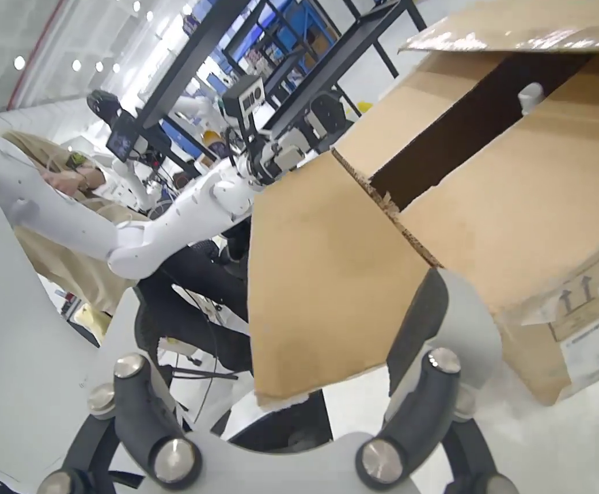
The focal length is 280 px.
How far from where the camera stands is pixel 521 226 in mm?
144

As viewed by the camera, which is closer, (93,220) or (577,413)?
(577,413)

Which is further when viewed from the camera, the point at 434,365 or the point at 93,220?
the point at 93,220

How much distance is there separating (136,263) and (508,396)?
707 mm

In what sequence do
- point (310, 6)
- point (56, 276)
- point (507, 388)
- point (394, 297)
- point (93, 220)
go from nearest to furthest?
point (394, 297)
point (507, 388)
point (93, 220)
point (56, 276)
point (310, 6)

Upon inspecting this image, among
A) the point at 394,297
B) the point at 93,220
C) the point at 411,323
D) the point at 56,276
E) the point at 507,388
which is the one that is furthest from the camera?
the point at 56,276

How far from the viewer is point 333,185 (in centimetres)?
29.4

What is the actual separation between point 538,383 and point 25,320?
533mm

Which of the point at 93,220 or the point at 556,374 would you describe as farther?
the point at 93,220

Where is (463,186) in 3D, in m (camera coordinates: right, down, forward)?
(0.107, -0.038, 0.182)

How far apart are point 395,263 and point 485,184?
74 millimetres

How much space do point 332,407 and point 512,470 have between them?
19.3cm

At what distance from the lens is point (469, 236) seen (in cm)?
16.0

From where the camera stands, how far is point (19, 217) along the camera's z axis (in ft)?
1.547

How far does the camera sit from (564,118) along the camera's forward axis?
162 millimetres

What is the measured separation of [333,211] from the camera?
0.855 ft

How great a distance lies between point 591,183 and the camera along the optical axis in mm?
131

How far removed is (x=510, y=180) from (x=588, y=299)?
2.95 inches

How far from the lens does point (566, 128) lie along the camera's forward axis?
0.158 metres

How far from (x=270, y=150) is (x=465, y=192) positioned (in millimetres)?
303

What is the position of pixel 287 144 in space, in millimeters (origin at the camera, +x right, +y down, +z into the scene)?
(-18, -150, 421)

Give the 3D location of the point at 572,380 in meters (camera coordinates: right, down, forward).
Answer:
(0.191, 0.093, 0.181)

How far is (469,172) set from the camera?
0.611 feet
